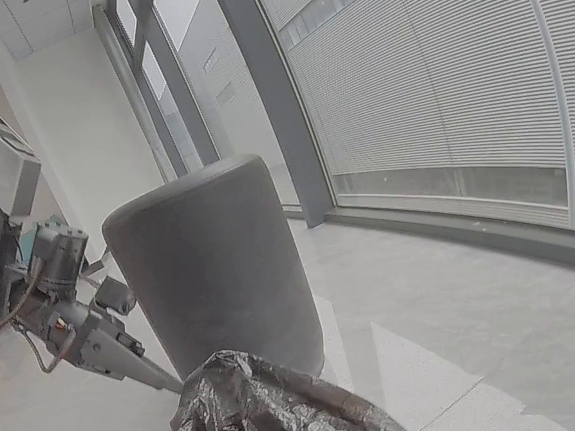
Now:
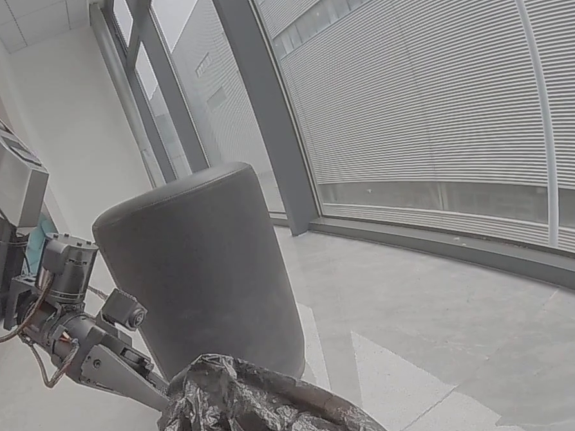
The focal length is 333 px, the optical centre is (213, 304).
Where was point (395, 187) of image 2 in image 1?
[411, 174]
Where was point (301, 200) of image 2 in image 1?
[316, 191]
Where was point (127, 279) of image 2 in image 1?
[139, 277]
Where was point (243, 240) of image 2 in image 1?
[254, 233]
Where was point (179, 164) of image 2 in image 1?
[190, 160]
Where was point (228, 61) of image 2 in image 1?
[234, 54]
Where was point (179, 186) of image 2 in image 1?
[189, 180]
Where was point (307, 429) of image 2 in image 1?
[324, 430]
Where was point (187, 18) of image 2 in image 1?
[191, 15]
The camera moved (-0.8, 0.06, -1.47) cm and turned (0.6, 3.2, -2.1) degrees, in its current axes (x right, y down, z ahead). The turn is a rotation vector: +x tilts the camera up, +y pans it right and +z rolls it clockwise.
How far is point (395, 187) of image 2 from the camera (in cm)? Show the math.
In image 1: (411, 174)
Lens distortion: too large to triangulate
Depth ≈ 108.3 cm
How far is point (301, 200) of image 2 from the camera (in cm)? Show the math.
In image 1: (316, 191)
Lens distortion: small
With the camera's turn undone = (316, 191) rotated by (-0.6, -3.2, 2.1) degrees = (300, 200)
Shift in x = 300 − 301 = -1 px, too small to triangulate
Depth ≈ 158.4 cm
